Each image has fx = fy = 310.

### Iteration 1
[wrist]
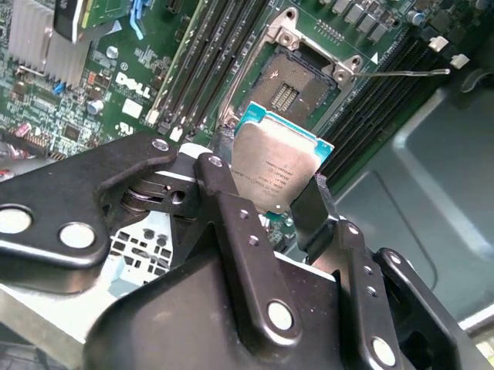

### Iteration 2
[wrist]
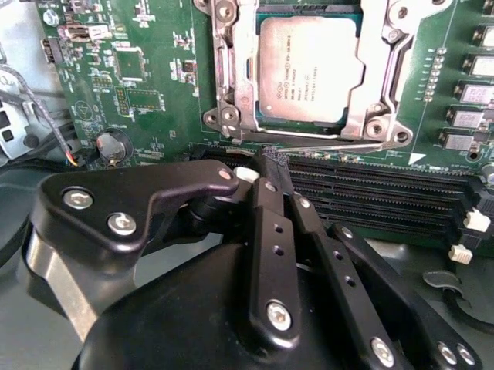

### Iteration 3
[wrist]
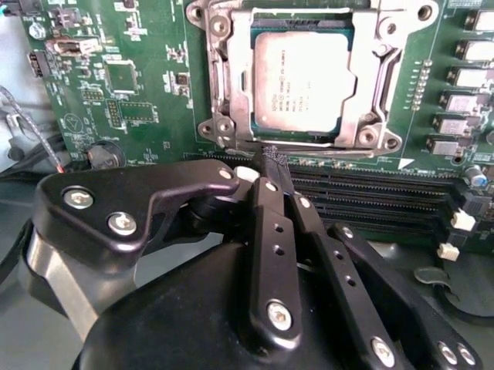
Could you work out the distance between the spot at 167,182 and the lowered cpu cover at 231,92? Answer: Approximately 6.8cm
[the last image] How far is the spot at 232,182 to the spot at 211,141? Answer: Approximately 6.4cm
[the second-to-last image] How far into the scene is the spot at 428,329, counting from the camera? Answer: Approximately 8.2cm
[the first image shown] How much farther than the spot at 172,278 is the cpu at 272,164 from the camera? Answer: Approximately 7.9cm
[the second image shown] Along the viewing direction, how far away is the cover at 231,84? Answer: Approximately 14.5cm
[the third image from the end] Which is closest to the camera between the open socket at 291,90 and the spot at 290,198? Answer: The spot at 290,198
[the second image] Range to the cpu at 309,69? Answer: Approximately 13.0cm
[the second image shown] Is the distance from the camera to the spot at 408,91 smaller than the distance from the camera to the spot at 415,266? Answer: Yes
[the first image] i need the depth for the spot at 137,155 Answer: Approximately 9.3cm
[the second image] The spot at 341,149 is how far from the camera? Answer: Approximately 15.2cm
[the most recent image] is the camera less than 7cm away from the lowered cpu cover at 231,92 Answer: No
